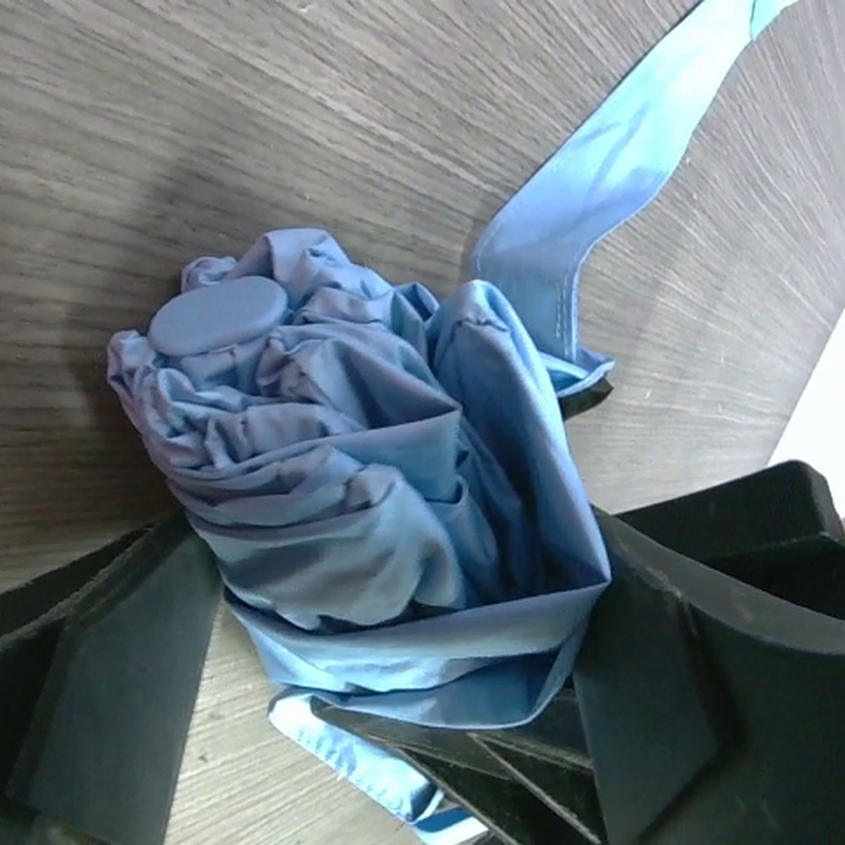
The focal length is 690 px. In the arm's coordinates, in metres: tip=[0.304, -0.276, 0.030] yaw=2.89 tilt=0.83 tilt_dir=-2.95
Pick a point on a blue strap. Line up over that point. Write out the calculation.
Blue strap: pixel (620, 157)
Spot straight below the gripper: (298, 456)
Error right in the image ≈ 0.129 m
Error up in the image ≈ 0.053 m
Image right, in the arm's axes = (cos(yaw), sin(yaw)) = (cos(2.89), sin(2.89)) = (-0.969, 0.249)
Image up, in the arm's axes = (-sin(yaw), cos(yaw)) = (-0.249, -0.969)
Move = error right * image right + error up * image up = 0.129 * (-0.969, 0.249) + 0.053 * (-0.249, -0.969) = (-0.138, -0.019) m
Goal = tip + move = (0.304, -0.276) + (-0.138, -0.019) = (0.166, -0.295) m
Length of the move = sqrt((-0.138)^2 + (-0.019)^2) = 0.139 m
Lined up before moving (within 0.02 m)? 0.139 >= 0.02, so no
